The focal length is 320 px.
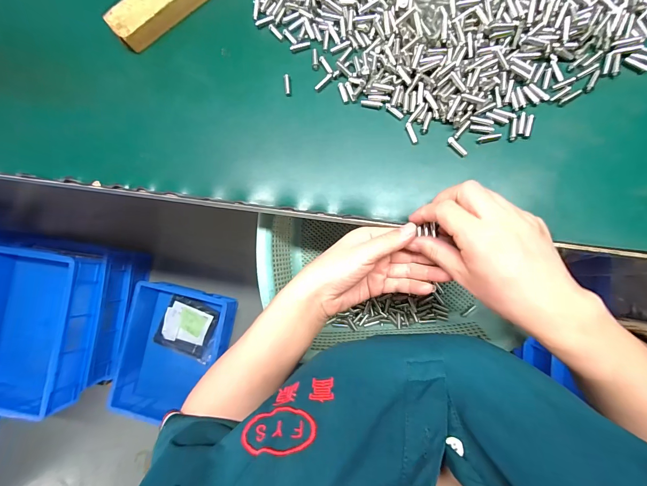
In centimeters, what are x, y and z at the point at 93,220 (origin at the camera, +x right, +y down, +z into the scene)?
(-90.2, -8.7, 125.8)

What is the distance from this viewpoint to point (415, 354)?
0.24 m

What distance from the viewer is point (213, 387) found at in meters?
0.31

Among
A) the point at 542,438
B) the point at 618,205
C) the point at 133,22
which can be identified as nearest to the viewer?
the point at 542,438

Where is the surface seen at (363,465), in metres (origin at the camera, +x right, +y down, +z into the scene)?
(0.022, 0.123, 0.177)

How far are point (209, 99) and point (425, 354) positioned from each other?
1.095 feet

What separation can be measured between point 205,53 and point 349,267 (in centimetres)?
28.5

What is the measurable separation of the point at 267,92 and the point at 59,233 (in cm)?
129.0

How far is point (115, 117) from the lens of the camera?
358mm

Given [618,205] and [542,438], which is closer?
[542,438]

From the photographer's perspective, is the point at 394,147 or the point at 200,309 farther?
the point at 200,309

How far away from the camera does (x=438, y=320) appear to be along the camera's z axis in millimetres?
425

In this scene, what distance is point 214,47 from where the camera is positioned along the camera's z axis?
35.0 cm

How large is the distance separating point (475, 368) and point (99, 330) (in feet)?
3.45

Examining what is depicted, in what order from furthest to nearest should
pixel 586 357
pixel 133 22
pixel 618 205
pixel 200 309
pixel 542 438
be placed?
pixel 200 309 > pixel 133 22 > pixel 618 205 > pixel 586 357 > pixel 542 438

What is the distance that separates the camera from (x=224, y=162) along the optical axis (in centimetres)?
33.6

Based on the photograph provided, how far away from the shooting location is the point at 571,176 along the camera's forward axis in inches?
11.58

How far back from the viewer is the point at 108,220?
127.6 cm

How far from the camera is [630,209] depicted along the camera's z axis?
28.1 cm

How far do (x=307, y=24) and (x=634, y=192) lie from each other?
345mm

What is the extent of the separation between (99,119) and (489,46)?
41.4 centimetres

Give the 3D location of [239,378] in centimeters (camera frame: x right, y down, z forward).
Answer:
(-8.0, 12.8, 30.3)

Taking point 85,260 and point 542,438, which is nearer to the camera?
point 542,438
